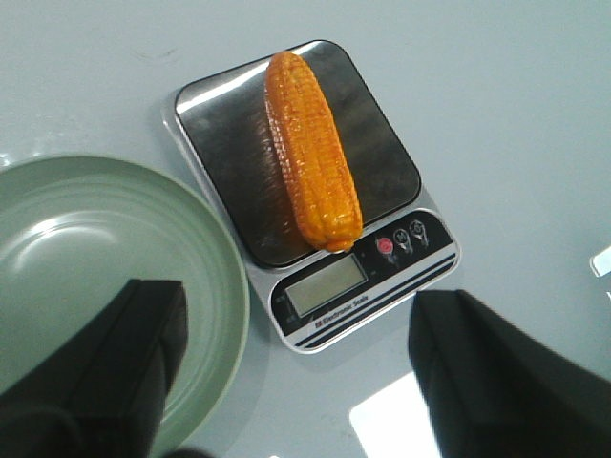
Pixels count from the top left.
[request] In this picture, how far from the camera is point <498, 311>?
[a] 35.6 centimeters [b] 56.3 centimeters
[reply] a
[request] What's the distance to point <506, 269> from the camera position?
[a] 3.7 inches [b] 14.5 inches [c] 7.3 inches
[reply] b
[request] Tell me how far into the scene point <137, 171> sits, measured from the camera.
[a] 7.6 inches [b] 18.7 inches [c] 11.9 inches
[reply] c
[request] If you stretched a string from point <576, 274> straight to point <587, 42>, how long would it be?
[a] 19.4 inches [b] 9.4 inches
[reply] b
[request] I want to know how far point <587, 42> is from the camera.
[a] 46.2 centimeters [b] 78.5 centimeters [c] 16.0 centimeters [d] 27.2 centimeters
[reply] a
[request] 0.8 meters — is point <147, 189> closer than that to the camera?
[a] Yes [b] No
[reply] a
